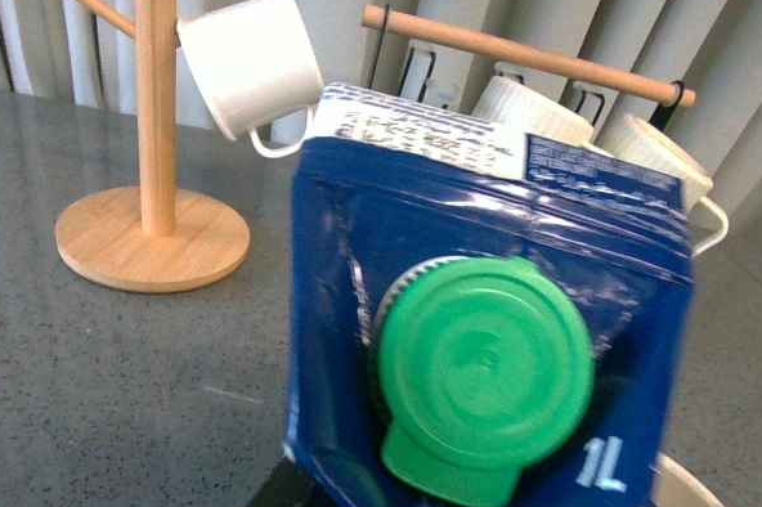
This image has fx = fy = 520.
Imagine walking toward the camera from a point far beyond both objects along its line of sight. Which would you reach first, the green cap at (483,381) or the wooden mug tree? the wooden mug tree
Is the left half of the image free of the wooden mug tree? no
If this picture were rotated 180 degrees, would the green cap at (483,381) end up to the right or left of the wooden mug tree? left
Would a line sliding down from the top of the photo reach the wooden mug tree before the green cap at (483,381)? yes
